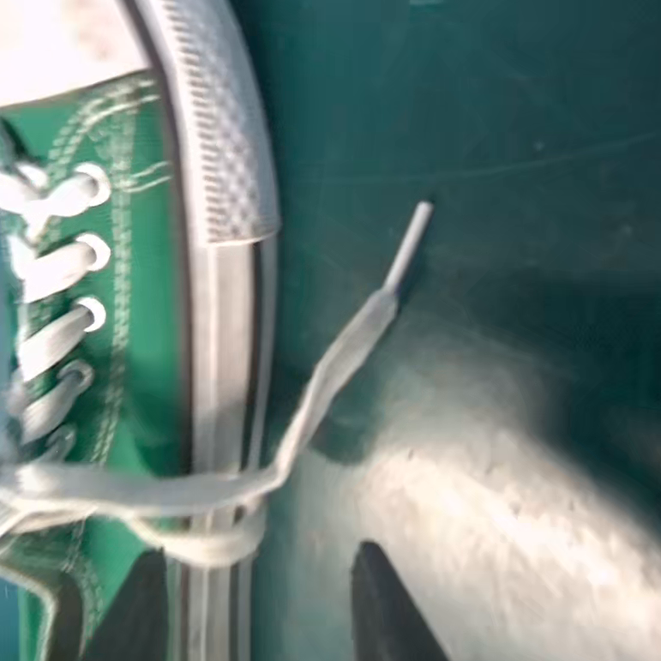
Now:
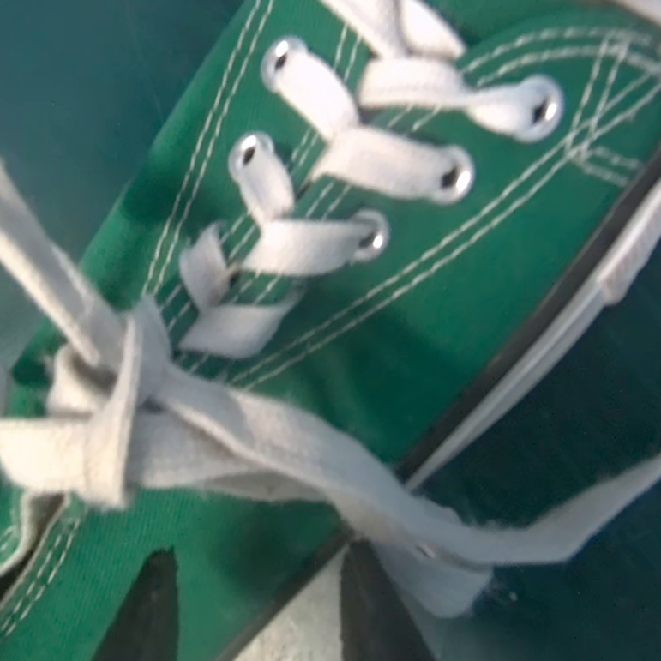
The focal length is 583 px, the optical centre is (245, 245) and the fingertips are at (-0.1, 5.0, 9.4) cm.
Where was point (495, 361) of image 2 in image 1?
[179, 345]
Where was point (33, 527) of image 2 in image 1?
[51, 593]
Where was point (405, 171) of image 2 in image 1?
[66, 267]
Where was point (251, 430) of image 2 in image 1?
[22, 490]
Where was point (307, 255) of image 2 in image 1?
[46, 353]
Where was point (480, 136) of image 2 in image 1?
[84, 219]
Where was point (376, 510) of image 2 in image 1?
[102, 507]
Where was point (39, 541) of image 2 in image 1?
[65, 585]
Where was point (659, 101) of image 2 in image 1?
[139, 119]
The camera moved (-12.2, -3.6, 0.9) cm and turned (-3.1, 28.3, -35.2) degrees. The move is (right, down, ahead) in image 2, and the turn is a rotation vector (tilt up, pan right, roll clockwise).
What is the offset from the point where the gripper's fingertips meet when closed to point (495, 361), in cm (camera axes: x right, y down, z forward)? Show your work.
Match in image 1: (179, 345)
Lens distortion: small
Corrected for the turn = (179, 345) rotated by (3.1, -28.3, 35.2) degrees = (-188, 164)
Disparity in x = -188 − 495 = -683 px
Pixels from centre = -188 − 245 = -433 px
Depth = (focal length × move right − pixels from centre × move ahead) ÷ disparity = (583 × (-12.2) − (-433) × 0.9) ÷ (-683) = (-7112.6 − (-389.7)) ÷ (-683) = -6722.9 ÷ (-683) = 9.8 cm
Right of the camera ≈ 4.2 cm
Down from the camera ≈ 1.8 cm
Offset = (right, down, depth) − fingertips = (4.2, 1.8, 9.8) − (-0.1, 5.0, 9.4) = (4.3, -3.2, 0.4) cm
If I closed now, would that point be between the fingertips? no
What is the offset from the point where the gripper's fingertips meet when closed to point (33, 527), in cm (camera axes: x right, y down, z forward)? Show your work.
Match in image 1: (51, 593)
Lens distortion: small
Corrected for the turn = (51, 593) rotated by (3.1, -28.3, 35.2) degrees = (-622, 346)
Disparity in x = -622 − 33 = -655 px
Pixels from centre = -622 − 245 = -867 px
Depth = (focal length × move right − pixels from centre × move ahead) ÷ disparity = (583 × (-12.2) − (-867) × 0.9) ÷ (-655) = (-7112.6 − (-780.3)) ÷ (-655) = -6332.3 ÷ (-655) = 9.7 cm
Right of the camera ≈ -3.5 cm
Down from the camera ≈ 4.4 cm
Offset = (right, down, depth) − fingertips = (-3.5, 4.4, 9.7) − (-0.1, 5.0, 9.4) = (-3.4, -0.6, 0.3) cm
If I closed now, would that point be between the fingertips? maybe
